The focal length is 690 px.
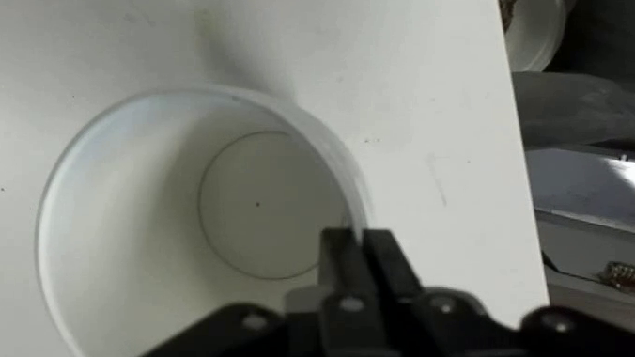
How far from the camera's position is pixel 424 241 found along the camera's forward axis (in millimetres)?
352

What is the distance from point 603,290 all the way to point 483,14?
0.188 meters

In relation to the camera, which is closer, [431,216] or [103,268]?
[103,268]

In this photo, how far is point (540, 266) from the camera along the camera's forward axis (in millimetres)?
352

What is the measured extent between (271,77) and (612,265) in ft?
0.815

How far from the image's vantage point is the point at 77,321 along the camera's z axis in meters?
0.196

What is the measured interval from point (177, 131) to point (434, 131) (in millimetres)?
159

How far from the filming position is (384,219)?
351 millimetres

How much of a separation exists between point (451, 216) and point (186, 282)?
0.515ft

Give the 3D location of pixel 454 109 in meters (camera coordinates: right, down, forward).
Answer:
(0.065, -0.033, 0.347)

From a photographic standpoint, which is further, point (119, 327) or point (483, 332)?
point (119, 327)

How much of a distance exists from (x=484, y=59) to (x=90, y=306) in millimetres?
226

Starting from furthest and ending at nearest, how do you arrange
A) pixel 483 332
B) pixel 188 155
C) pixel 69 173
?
pixel 188 155
pixel 69 173
pixel 483 332

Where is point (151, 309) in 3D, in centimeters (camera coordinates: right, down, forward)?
(-5.5, 4.4, 22.3)

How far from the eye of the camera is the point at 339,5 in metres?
0.344

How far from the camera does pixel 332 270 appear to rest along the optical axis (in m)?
0.151

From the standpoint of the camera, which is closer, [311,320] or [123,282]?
[311,320]

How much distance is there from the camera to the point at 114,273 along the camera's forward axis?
8.53 inches

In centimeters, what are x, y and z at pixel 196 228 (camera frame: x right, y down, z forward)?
(-4.6, 1.9, 25.6)

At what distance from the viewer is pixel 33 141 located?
1.157 feet

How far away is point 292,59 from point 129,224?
0.151m

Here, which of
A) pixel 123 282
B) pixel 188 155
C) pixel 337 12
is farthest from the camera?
pixel 337 12

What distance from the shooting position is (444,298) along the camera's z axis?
0.133 meters
